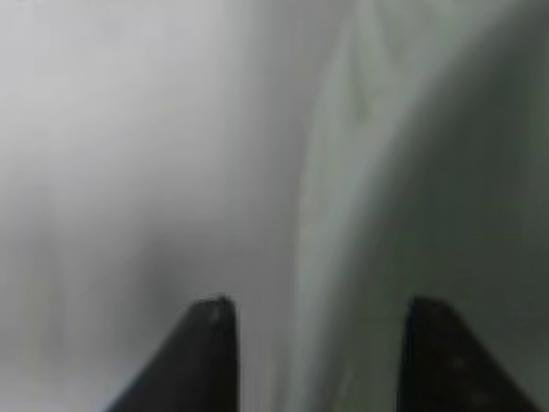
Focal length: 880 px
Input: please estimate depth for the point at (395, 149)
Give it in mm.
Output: About 134 millimetres.
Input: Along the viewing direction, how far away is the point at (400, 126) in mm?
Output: About 133 millimetres.
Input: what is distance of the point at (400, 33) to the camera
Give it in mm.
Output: About 129 millimetres.
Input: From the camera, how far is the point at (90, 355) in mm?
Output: About 152 millimetres.
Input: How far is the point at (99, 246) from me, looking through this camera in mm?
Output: About 144 millimetres.
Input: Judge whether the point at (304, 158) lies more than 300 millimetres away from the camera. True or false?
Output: False.
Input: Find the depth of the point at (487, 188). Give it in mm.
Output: About 136 millimetres.
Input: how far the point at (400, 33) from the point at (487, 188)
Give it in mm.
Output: About 28 millimetres.
